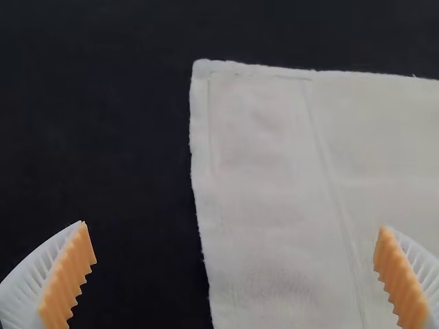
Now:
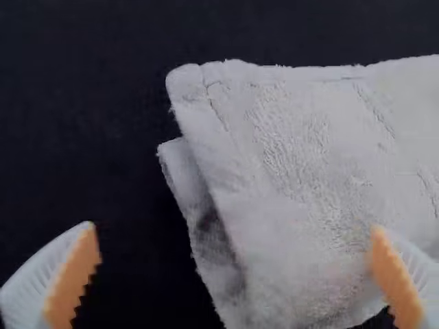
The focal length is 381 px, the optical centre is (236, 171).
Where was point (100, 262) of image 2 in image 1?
out of view
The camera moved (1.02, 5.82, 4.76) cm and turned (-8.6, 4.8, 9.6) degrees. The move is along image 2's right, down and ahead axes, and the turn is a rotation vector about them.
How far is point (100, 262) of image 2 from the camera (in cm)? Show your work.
Match in image 1: out of view, so can't triangulate
Depth by eye ≈ 12.8 cm
